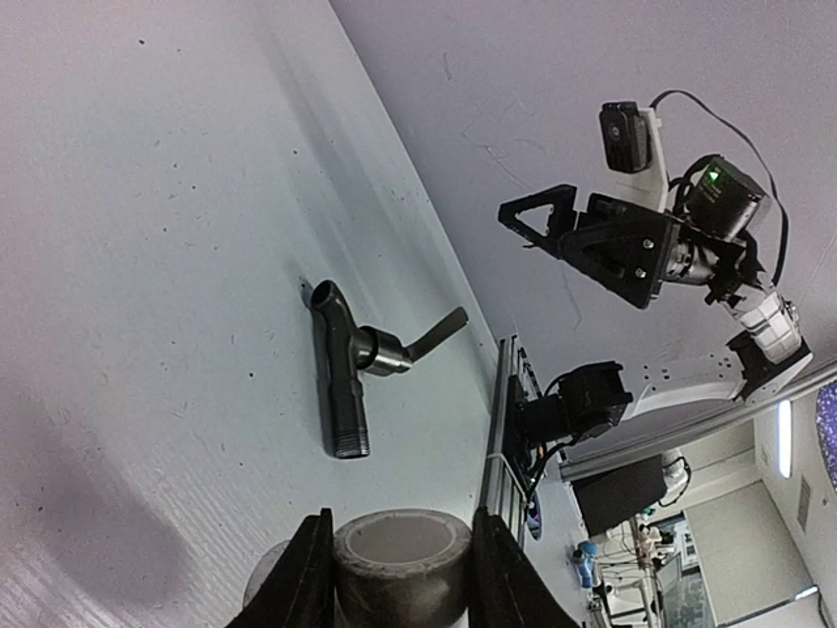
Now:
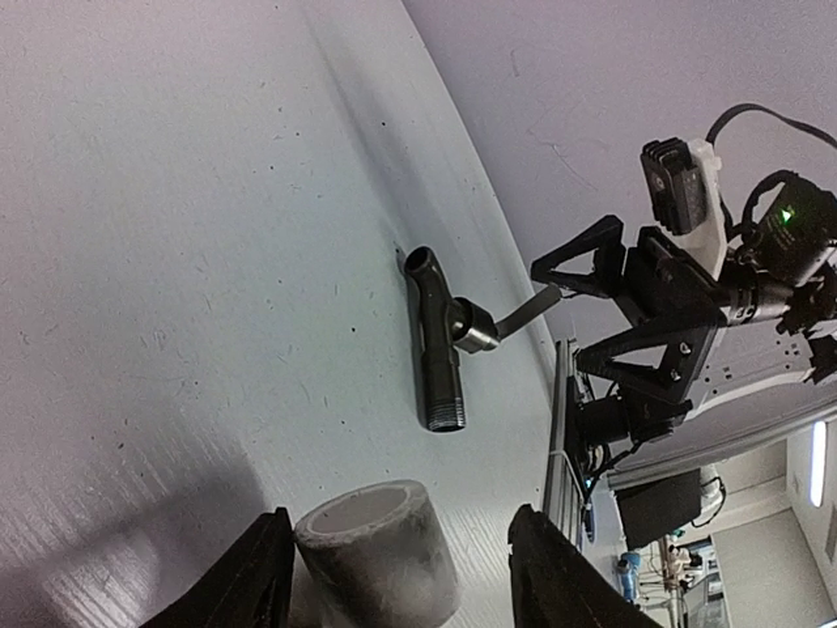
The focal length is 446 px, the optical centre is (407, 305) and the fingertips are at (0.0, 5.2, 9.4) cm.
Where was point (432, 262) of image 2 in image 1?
[335, 295]
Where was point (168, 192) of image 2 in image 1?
[61, 279]
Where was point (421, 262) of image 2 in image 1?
[325, 296]
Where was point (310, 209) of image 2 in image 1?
[206, 264]
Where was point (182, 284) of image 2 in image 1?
[80, 363]
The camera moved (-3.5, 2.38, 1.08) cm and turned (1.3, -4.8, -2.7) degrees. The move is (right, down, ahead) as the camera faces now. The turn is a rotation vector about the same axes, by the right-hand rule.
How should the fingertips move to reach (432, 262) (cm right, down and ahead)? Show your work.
Match in image 1: (335, 295)
Lens distortion: small
Without the rotation = (335, 295) rotated by (-1.3, 4.8, 2.7) degrees = (373, 303)
Disparity in x = 373 - 432 = -59 px
Pixels from centre = 373 - 407 = -34 px
Depth = (focal length * move right - pixels from centre * move ahead) / disparity = (446 * (-3.5) - (-34) * 1.08) / (-59) = (-1561 - (-36.72)) / (-59) = -1524.28 / (-59) = 25.8 cm
Right of the camera = (x - centre x) * depth / focal length = (432 - 407) * 25.8 / 446 = 1.4 cm
Down from the camera = (y - centre y) * depth / focal length = (262 - 305) * 25.8 / 446 = -2.5 cm
Offset = (right, down, depth) - fingertips = (1.4, -2.5, 25.8) - (0.0, 5.2, 9.4) = (1.4, -7.7, 16.4) cm
Would the fingertips close on that exact spot? no
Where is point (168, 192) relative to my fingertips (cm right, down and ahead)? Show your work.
Match in image 1: (61, 279)
Lens distortion: large, but it has little effect on this depth
Without the rotation = (61, 279) rotated by (-1.3, 4.8, 2.7) degrees = (119, 276)
Disparity in y = 276 - 192 = 84 px
Pixels from centre = 276 - 305 = -29 px
Depth = (focal length * move down - pixels from centre * move ahead) / disparity = (446 * 2.38 - (-29) * 1.08) / 84 = (1061.48 - (-31.32)) / 84 = 1092.8 / 84 = 13.0 cm
Right of the camera ~ -7.9 cm
Down from the camera ~ -3.7 cm
Offset = (right, down, depth) - fingertips = (-7.9, -3.7, 13.0) - (0.0, 5.2, 9.4) = (-7.9, -8.9, 3.6) cm
Would the fingertips close on that exact spot? no
